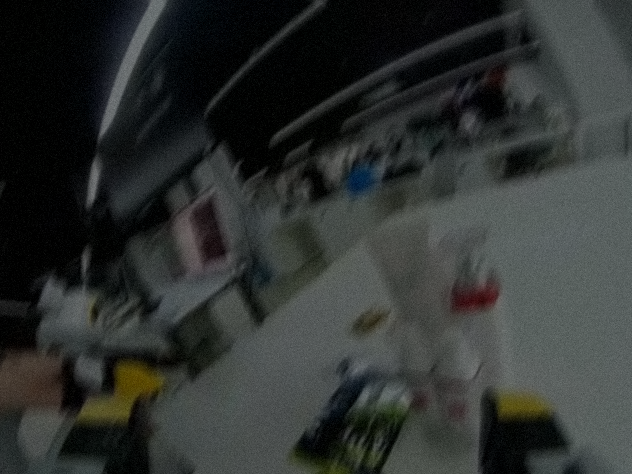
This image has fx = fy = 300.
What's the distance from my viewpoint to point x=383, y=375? 1.1 feet
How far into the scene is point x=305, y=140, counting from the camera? 17.9 feet
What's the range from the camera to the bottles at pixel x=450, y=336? 0.6 feet
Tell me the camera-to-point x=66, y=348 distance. 0.7 feet
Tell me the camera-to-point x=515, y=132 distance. 9.2 feet
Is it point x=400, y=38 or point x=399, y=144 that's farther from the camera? Point x=399, y=144
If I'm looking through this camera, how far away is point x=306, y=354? 1.6 feet
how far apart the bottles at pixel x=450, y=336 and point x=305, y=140 18.4 feet
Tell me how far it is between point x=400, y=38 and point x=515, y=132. 6.9 feet
